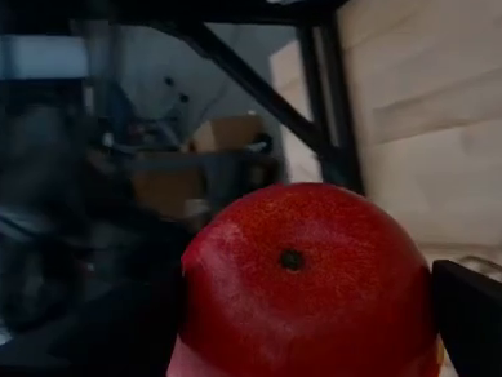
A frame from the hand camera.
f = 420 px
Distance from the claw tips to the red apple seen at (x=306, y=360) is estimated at 2.5 cm.
